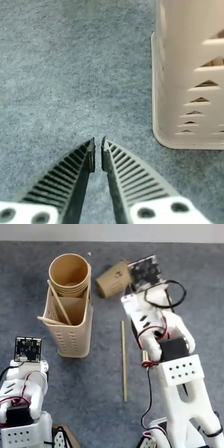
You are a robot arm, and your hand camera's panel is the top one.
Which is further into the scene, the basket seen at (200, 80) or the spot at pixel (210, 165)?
spot at pixel (210, 165)
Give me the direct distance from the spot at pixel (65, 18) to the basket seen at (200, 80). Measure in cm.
23.7
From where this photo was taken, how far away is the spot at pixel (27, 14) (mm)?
298
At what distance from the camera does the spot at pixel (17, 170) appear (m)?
0.192
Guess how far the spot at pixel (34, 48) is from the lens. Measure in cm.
26.2
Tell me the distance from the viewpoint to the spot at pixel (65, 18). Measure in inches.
11.0
